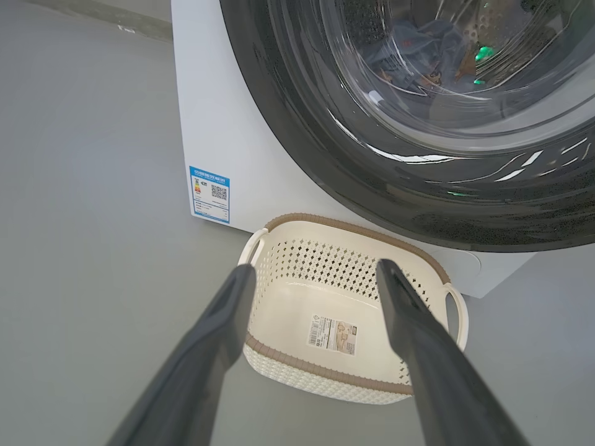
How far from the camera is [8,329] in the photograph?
0.413 meters

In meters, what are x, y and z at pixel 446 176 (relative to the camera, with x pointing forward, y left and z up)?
(0.349, -0.176, 0.055)

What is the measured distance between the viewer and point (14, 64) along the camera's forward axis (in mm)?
832

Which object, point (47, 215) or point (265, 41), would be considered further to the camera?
point (47, 215)

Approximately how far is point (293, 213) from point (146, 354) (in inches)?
10.87

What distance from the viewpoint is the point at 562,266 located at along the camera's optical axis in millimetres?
706

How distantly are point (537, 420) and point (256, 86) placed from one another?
0.638m

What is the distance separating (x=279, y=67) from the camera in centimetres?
32.4

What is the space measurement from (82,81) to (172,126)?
12.53 inches

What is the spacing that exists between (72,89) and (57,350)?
70.2cm

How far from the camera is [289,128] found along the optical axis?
0.361 m

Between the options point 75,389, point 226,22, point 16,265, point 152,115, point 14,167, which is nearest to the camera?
point 226,22

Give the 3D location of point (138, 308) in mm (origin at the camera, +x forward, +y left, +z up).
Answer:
(464, 234, -125)

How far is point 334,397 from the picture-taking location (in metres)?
0.390

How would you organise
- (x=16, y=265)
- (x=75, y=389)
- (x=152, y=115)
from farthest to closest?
(x=152, y=115), (x=16, y=265), (x=75, y=389)

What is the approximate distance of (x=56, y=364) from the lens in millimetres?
398

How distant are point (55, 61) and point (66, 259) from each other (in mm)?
730

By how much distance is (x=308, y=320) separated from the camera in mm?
494

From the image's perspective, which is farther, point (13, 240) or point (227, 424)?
point (13, 240)

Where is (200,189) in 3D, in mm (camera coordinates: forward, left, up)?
(519, 163, 56)

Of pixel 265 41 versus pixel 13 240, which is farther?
pixel 13 240

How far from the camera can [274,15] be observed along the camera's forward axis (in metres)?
0.293

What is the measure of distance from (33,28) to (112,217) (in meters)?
0.930
